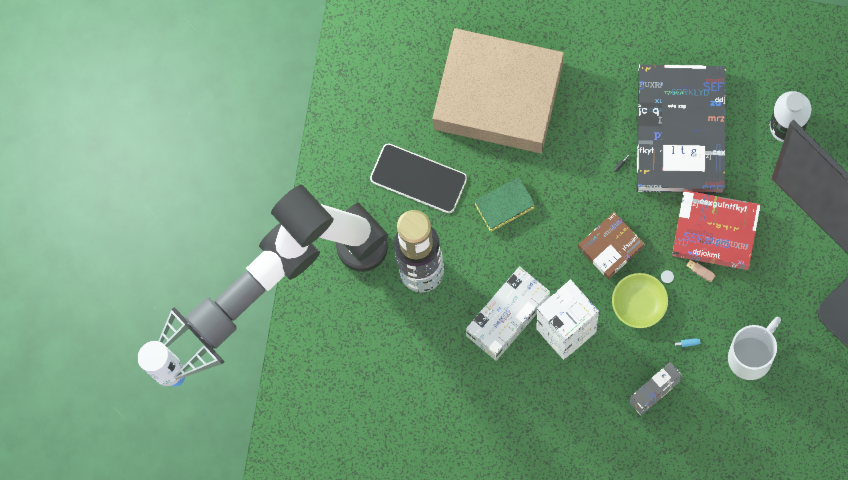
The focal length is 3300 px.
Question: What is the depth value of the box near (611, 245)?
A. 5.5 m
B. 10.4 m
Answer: A.

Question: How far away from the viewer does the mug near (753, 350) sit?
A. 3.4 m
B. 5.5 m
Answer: B.

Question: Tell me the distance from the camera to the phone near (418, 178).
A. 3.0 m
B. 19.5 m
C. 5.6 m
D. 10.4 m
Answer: C.

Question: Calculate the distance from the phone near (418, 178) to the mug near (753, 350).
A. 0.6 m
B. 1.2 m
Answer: A.

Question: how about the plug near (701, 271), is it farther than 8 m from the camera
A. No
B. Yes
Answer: A.

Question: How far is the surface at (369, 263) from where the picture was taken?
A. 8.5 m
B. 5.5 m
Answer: B.

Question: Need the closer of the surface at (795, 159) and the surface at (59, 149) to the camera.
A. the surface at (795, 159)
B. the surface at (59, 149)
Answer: A.

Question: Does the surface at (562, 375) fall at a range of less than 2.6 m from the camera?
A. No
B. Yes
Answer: A.

